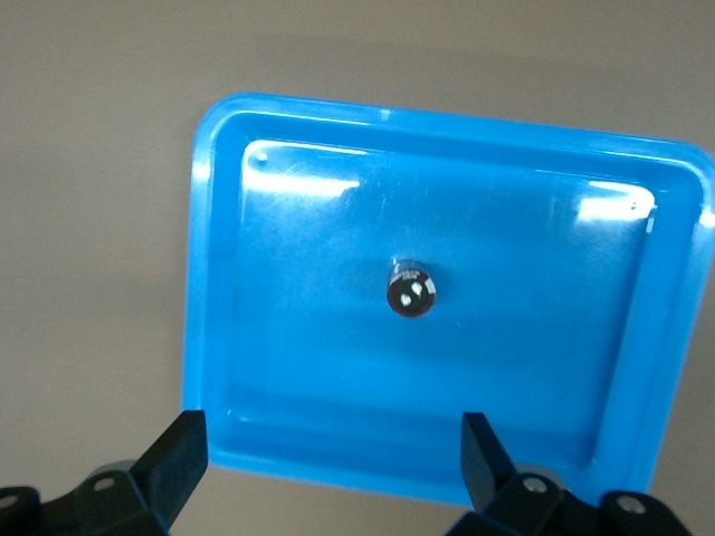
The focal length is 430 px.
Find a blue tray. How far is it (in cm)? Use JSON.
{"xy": [562, 240], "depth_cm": 30.0}
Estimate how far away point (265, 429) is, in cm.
33.5
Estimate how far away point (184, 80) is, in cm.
29.6
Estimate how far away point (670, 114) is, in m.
0.28
